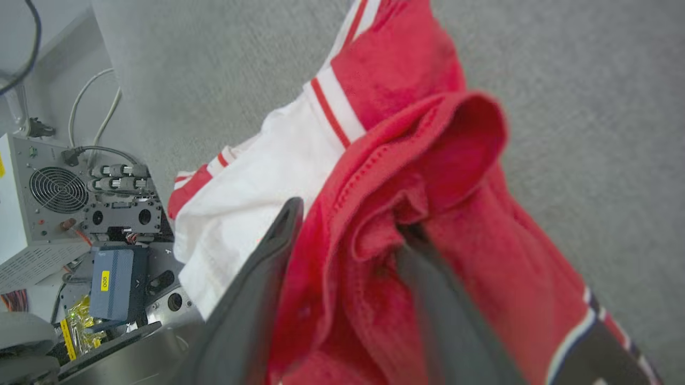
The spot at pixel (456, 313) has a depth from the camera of 2.5 inches.
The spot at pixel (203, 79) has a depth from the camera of 6.0 inches.
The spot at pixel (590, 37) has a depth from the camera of 4.1 inches.
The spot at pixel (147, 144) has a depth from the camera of 6.5 inches.
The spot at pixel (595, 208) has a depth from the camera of 3.9 inches.
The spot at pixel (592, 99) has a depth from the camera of 4.0 inches.
